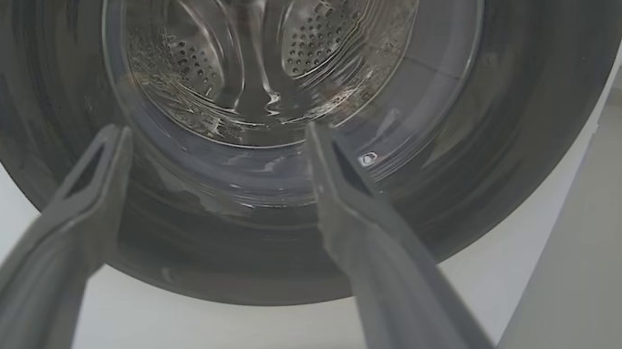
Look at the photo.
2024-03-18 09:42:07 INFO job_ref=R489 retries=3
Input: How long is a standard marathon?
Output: A standard marathon is about 42.2 kilometres long.
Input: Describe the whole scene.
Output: Two grey gripper fingers reach up from the bottom of the view toward a round, dark-rimmed glass door on a white front-loading washing machine. Through the shiny glass, a metal drum with small holes can be seen. A pale surface is visible at the right edge.
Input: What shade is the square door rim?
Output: Round
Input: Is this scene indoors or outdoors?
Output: Indoors
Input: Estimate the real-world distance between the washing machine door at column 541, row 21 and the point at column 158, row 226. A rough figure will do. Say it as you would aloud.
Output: three hundred fifty-three millimetres
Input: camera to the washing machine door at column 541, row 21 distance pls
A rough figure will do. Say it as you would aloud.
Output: three hundred sixty-three millimetres
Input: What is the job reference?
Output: The job reference is R489.
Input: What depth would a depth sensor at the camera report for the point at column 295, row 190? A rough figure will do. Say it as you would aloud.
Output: four hundred fifty-five millimetres
